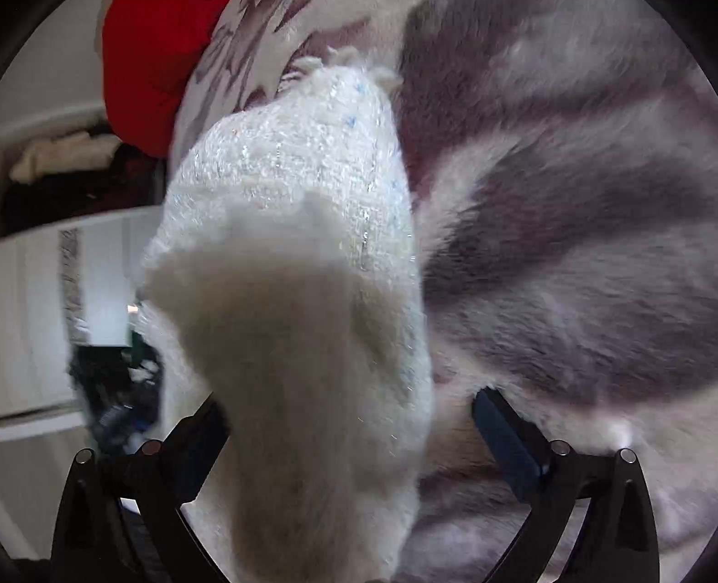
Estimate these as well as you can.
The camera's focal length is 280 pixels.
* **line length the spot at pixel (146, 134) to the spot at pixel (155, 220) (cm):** 76.2
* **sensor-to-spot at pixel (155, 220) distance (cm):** 114.1
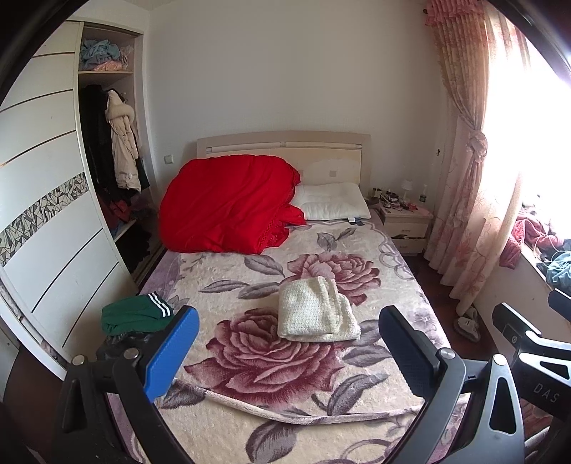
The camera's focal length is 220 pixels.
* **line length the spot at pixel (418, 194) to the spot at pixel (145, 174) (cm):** 244.7
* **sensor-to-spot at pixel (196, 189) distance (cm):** 121.0
